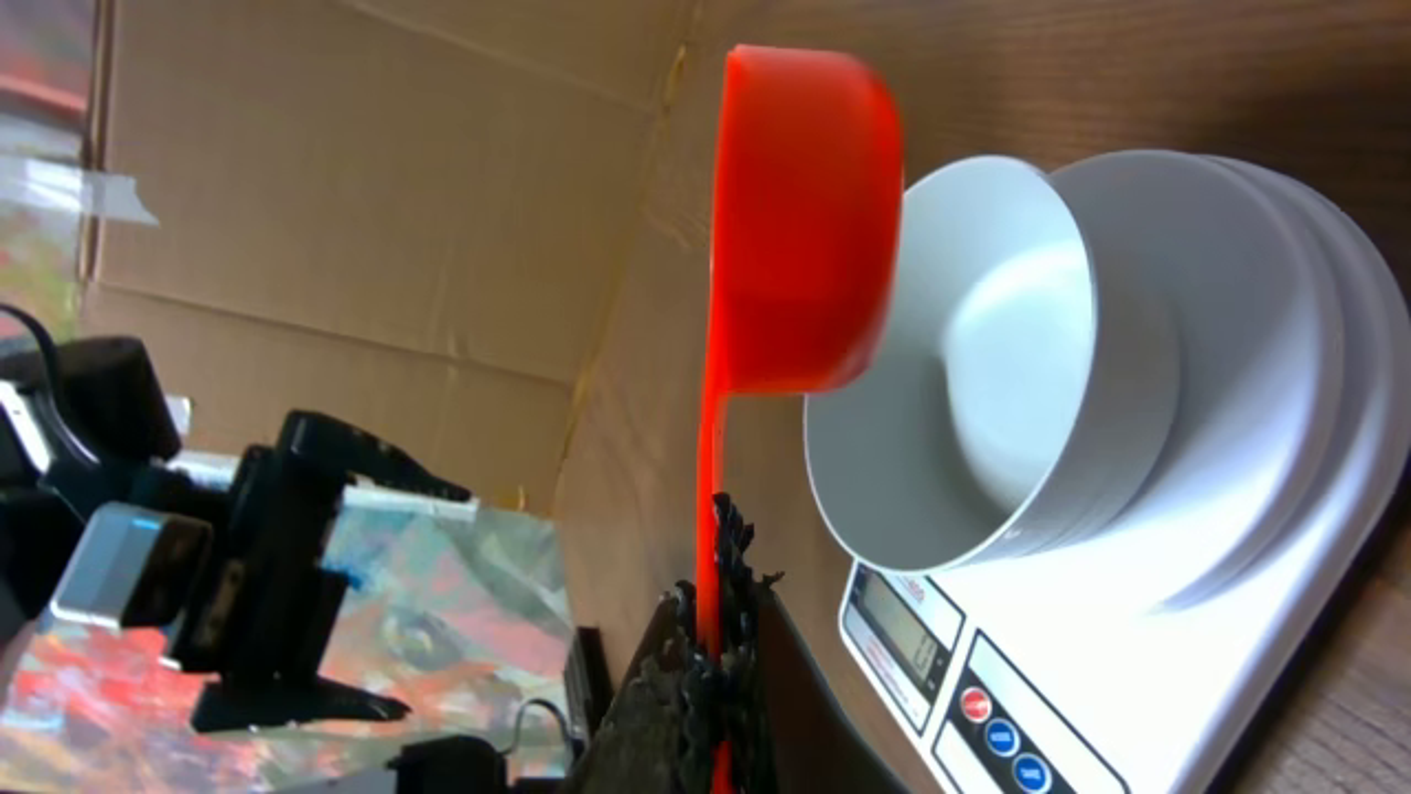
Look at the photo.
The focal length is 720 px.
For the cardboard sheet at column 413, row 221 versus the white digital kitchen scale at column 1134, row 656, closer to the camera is the white digital kitchen scale.
